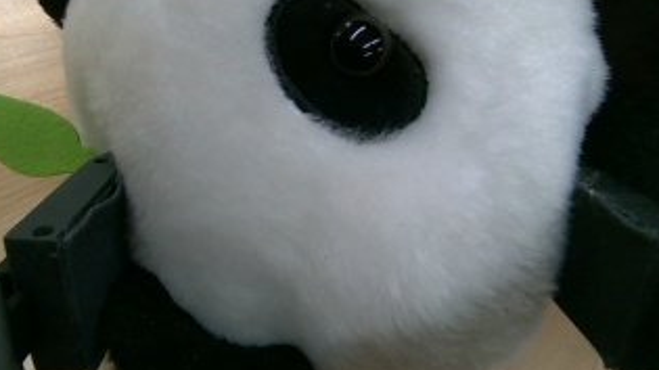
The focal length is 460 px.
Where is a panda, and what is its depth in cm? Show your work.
Location: (335, 65)
Edge pixels: (118, 164), (576, 164)
Size in pixels = 576 - 118 = 458 px
Actual size: about 7.9 cm
Distance from the camera = focal length * actual size / size in pixels = 460 * 7.9 / 458 = 7.9 cm
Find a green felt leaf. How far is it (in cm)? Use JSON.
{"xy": [28, 136], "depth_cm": 14.1}
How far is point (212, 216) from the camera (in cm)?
7.7
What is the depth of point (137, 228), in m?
0.085
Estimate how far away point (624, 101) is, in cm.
9.7
